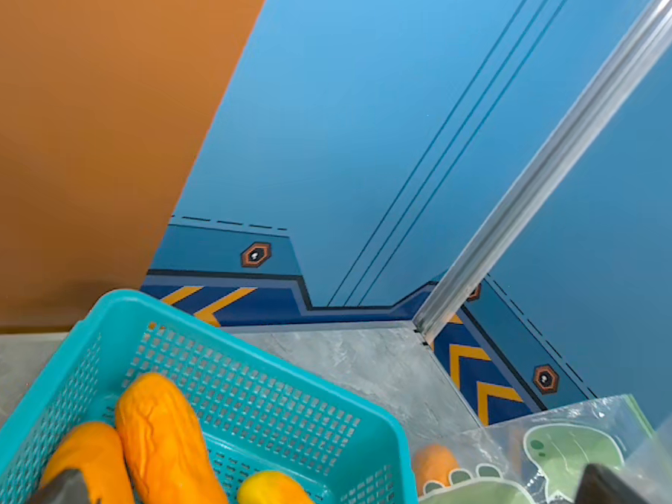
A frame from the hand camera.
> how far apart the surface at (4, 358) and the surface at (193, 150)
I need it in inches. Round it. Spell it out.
eleven inches
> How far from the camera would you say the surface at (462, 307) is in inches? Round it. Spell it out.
thirty-nine inches
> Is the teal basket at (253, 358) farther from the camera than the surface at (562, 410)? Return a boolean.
false
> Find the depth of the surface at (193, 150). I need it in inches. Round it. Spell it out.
twenty inches
